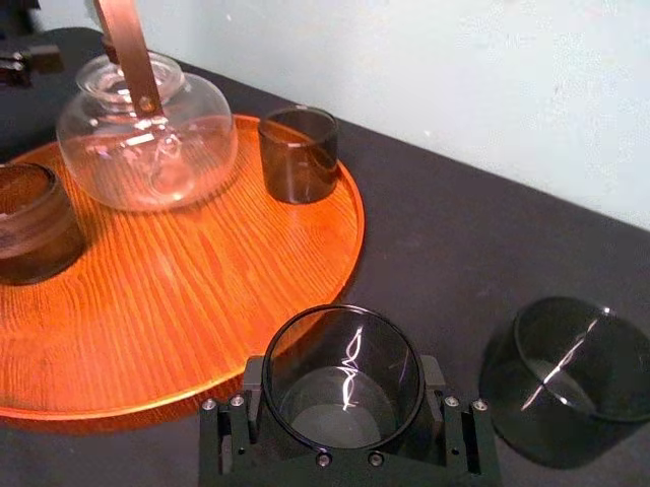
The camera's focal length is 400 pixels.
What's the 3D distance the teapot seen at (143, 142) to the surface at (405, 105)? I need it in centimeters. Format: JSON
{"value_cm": 26.4}
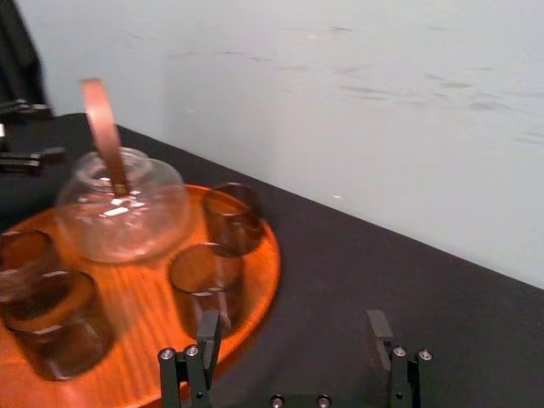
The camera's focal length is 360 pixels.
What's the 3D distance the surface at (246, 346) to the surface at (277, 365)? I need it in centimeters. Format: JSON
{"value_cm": 3.1}
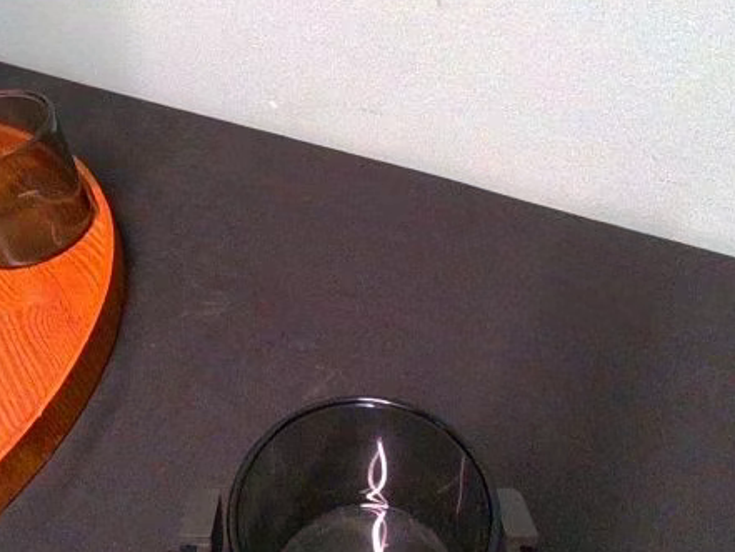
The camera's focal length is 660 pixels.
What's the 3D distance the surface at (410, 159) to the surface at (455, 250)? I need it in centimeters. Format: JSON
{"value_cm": 8.4}
